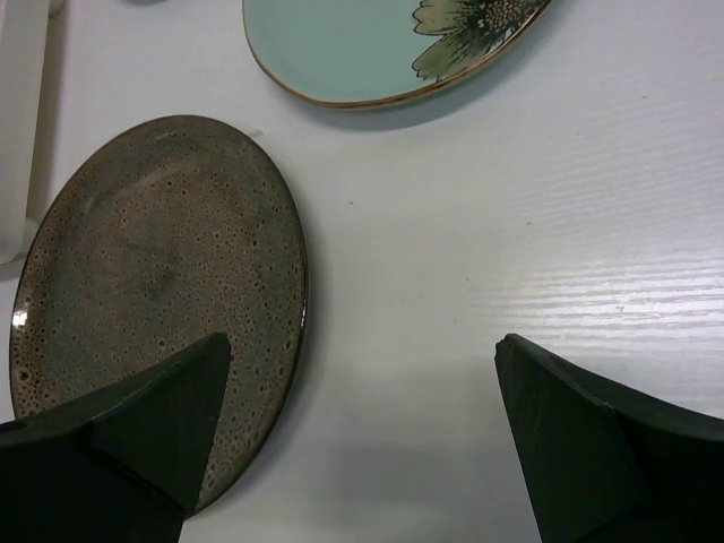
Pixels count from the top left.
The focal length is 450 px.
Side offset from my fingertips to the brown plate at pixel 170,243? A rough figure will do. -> left by 12 cm
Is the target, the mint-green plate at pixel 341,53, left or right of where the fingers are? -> left
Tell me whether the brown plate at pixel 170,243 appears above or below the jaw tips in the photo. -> above
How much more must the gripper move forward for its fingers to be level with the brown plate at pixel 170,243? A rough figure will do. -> 12 cm
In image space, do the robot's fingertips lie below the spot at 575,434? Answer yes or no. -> no
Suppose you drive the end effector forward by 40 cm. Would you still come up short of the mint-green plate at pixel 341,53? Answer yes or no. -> no
